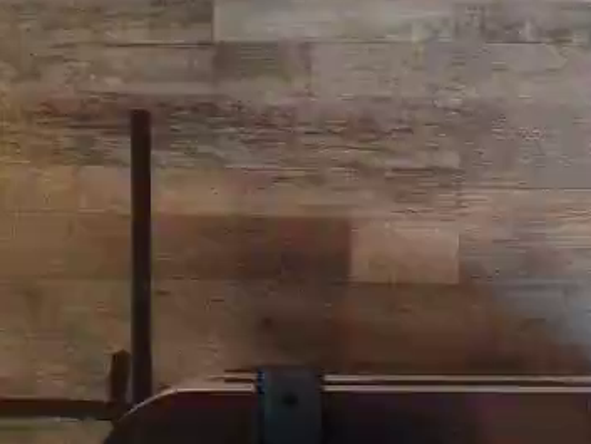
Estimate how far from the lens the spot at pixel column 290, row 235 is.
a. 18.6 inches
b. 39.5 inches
b.
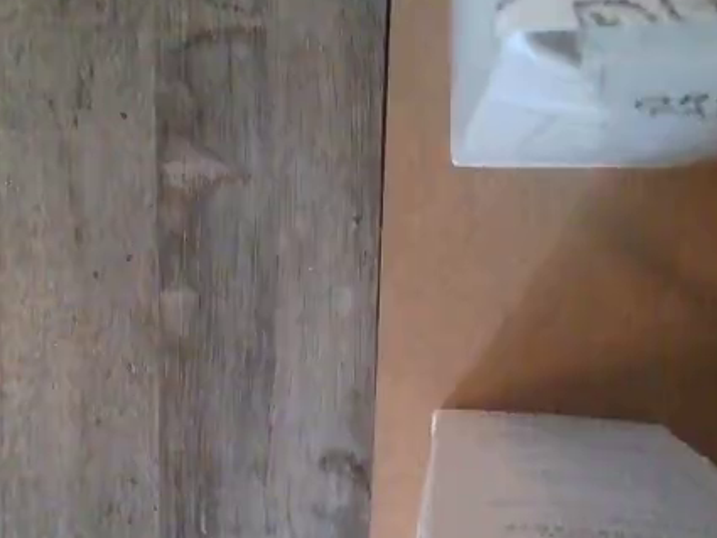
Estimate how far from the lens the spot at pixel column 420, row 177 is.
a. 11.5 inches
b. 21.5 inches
a.
